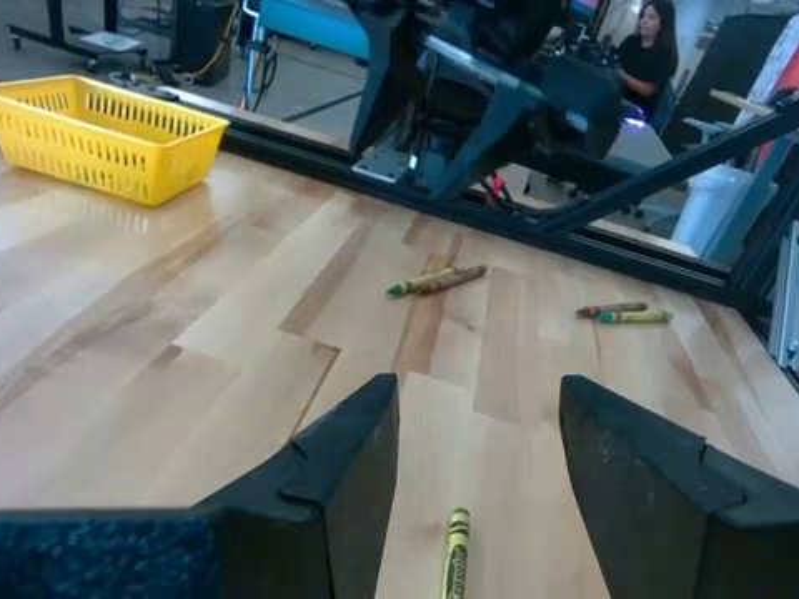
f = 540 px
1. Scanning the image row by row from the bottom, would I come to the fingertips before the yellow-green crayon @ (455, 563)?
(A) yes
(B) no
(B) no
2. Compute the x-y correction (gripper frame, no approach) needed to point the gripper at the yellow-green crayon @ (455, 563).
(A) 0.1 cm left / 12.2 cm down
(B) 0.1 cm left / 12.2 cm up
(A) 0.1 cm left / 12.2 cm down
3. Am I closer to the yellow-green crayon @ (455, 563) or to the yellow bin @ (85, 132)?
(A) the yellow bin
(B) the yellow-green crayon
(B) the yellow-green crayon
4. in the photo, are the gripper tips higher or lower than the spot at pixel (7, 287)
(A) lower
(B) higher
(A) lower
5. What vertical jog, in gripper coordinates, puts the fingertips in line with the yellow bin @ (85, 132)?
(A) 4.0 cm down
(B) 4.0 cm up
(B) 4.0 cm up
